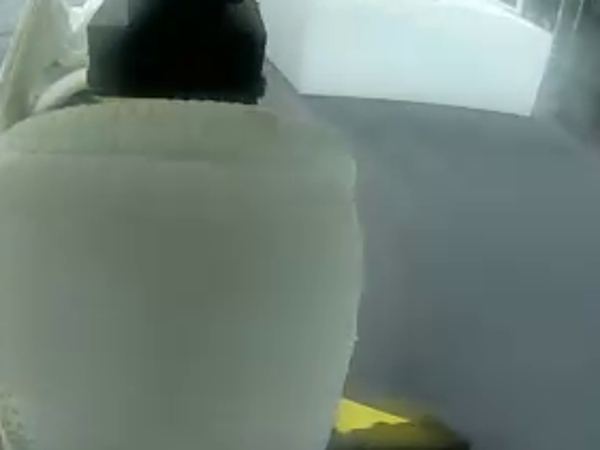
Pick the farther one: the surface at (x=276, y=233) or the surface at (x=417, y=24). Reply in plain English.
In terms of distance to the camera, between the surface at (x=276, y=233) and the surface at (x=417, y=24) the larger belongs to the surface at (x=417, y=24).
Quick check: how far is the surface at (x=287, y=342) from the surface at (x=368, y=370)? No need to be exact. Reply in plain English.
The 3D distance between the surface at (x=287, y=342) and the surface at (x=368, y=370) comes to 4 inches.
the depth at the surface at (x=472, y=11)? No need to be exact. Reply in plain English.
The camera is separated from the surface at (x=472, y=11) by 14 inches.
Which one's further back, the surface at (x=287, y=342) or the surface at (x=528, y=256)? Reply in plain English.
Depth comparison of the surface at (x=287, y=342) and the surface at (x=528, y=256): the farther is the surface at (x=528, y=256).
